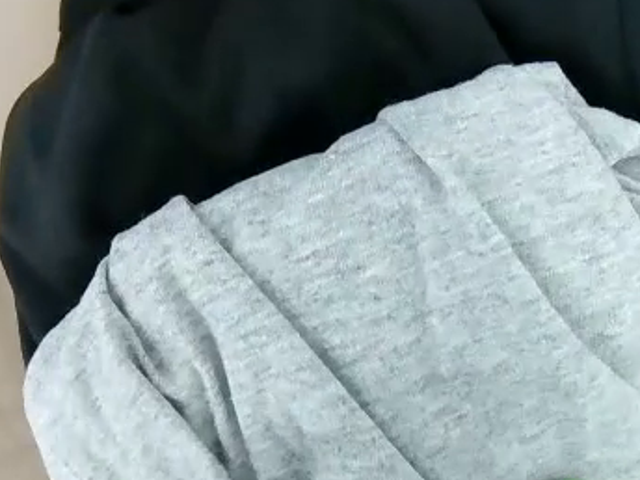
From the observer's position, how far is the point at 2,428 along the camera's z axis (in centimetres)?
28.1

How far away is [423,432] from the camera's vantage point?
12.6cm

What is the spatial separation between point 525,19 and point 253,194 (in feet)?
0.229

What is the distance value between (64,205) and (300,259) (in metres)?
0.062

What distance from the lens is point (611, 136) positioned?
12.9 cm

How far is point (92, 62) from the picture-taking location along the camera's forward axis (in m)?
0.146

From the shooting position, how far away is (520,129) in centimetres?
12.4

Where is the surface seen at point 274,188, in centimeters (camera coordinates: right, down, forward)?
(-0.9, -1.0, 13.0)

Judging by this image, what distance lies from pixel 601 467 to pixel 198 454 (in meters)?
0.083

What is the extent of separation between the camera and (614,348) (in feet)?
0.402

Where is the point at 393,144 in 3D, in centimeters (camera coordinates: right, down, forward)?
(1.4, -1.8, 12.7)

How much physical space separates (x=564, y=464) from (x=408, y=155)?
0.230 feet

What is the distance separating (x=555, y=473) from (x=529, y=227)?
0.168 ft

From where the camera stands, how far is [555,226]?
0.121 m

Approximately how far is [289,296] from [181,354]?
0.024 metres

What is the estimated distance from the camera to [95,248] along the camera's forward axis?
0.495ft

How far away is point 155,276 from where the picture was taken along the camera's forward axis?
130 millimetres

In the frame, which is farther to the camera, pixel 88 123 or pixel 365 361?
pixel 88 123

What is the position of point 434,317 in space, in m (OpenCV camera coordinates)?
(0.021, 0.014, 0.122)

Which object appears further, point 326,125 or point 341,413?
point 326,125

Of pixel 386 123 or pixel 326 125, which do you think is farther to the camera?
pixel 326 125
